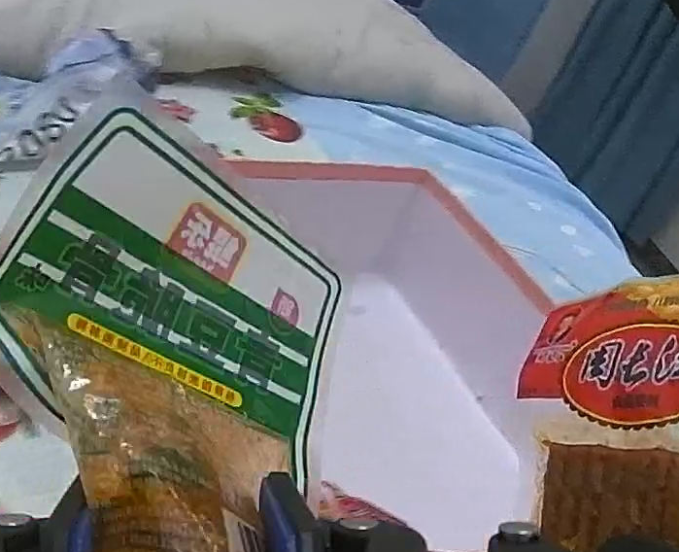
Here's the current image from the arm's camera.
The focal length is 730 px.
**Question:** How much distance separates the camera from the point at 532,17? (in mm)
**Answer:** 1735 mm

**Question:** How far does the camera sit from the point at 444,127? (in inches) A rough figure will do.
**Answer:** 40 in

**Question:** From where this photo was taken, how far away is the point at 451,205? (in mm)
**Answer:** 612 mm

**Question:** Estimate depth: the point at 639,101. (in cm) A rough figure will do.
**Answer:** 225 cm

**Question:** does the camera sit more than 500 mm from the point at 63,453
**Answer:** no

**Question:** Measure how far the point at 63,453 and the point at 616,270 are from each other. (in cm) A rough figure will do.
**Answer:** 77 cm

